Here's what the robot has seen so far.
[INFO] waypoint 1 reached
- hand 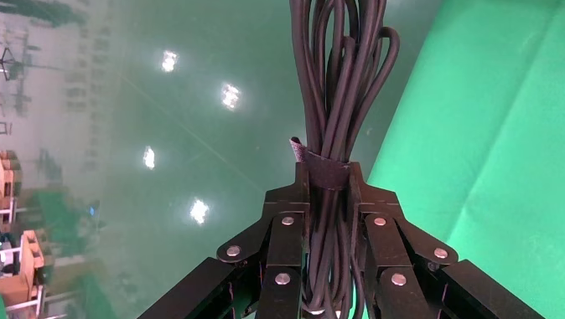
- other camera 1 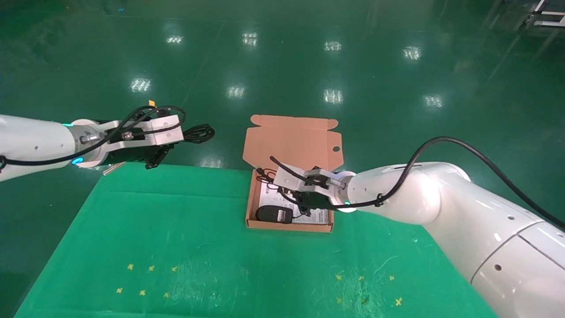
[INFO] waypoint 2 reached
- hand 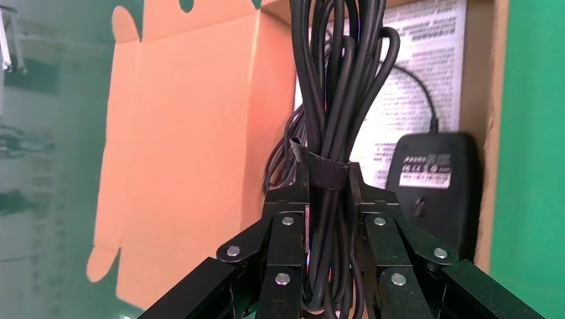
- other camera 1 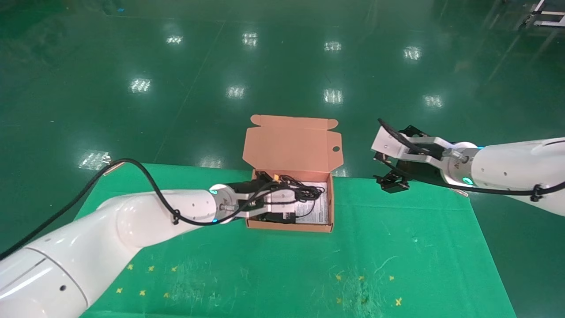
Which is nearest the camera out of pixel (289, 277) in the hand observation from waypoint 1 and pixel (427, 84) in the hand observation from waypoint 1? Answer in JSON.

{"estimate": "pixel (289, 277) in the hand observation from waypoint 1"}

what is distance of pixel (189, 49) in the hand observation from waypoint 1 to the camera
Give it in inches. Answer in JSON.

{"estimate_in": 27.6}

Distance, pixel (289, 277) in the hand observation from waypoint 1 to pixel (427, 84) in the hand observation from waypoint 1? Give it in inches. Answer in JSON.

{"estimate_in": 13.6}

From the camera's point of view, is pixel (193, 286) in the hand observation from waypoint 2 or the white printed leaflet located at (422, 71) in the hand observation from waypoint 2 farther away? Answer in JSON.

{"estimate": "white printed leaflet located at (422, 71) in the hand observation from waypoint 2"}

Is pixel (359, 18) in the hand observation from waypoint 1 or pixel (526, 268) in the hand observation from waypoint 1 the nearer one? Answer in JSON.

{"estimate": "pixel (359, 18) in the hand observation from waypoint 1"}

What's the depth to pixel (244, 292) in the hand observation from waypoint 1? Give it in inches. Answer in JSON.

{"estimate_in": 4.2}

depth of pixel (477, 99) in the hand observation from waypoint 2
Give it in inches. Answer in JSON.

{"estimate_in": 8.5}

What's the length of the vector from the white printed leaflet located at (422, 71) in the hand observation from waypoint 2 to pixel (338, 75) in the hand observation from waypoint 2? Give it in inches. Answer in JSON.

{"estimate_in": 4.6}

